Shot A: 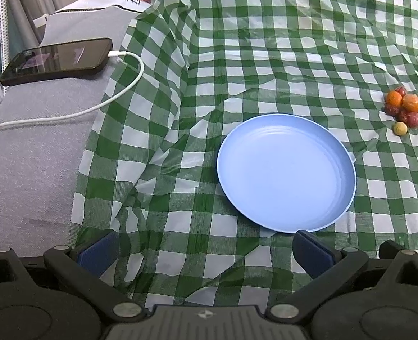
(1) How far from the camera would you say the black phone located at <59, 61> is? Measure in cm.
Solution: 28.8 cm.
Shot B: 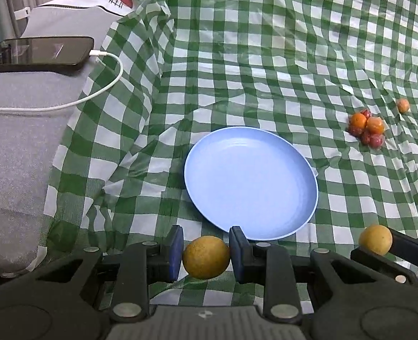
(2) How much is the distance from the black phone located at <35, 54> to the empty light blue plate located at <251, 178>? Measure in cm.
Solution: 35.6 cm.
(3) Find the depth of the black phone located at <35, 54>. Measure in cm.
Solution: 27.0 cm.
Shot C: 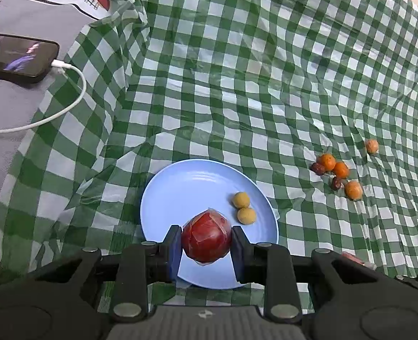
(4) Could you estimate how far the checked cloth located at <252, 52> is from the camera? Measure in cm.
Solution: 59.7 cm.
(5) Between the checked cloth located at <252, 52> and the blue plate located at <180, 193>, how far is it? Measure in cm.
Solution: 40.7 cm.
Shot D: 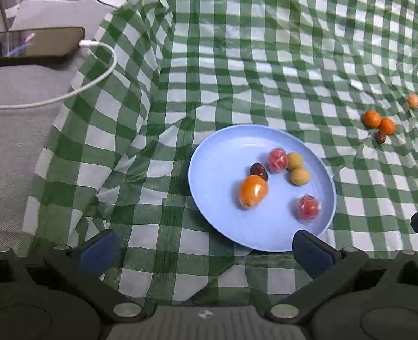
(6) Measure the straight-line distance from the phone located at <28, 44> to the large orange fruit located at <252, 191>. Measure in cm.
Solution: 32.5 cm.
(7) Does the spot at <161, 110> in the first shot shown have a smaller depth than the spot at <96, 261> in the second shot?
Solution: No.
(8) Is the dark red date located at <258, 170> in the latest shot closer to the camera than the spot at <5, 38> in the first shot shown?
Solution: Yes.
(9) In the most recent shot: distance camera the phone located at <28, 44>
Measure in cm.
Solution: 23.4 cm.
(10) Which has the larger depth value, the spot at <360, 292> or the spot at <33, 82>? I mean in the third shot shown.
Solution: The spot at <33, 82>.
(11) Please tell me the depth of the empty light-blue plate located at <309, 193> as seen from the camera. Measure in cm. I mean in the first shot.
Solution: 35.1 cm.
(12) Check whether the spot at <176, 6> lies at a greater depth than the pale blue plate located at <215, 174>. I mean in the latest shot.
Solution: Yes.
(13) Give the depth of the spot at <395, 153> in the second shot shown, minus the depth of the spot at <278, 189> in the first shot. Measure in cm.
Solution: 11.6 cm.
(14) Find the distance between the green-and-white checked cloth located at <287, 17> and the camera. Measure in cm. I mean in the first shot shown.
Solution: 54.8 cm.
